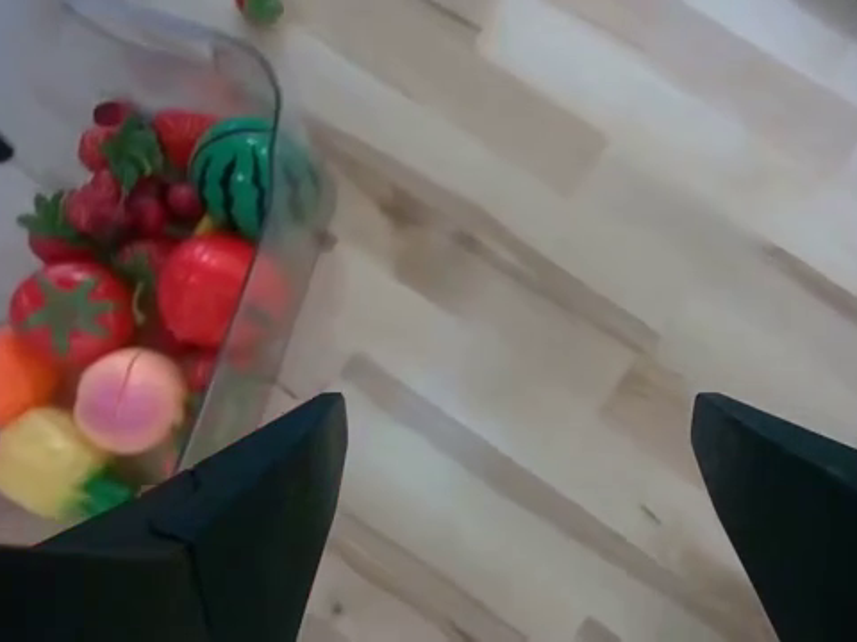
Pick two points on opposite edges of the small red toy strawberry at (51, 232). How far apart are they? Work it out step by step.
Actual size ≈ 2.5 cm
Edge pixels: (29, 245), (70, 223)
Size in pixels = √((70 − 29)² + (245 − 223)²) = 47 px
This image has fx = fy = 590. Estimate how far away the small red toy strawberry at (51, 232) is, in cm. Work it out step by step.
Distance from the camera = focal length × actual size ÷ size in pixels = 590 × 2.5 ÷ 47 = 31.4 cm
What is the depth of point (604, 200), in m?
0.32
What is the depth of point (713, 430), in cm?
10.1
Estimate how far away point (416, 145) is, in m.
0.33
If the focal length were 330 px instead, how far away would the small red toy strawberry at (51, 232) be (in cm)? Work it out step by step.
Distance from the camera = focal length × actual size ÷ size in pixels = 330 × 2.5 ÷ 47 = 17.6 cm
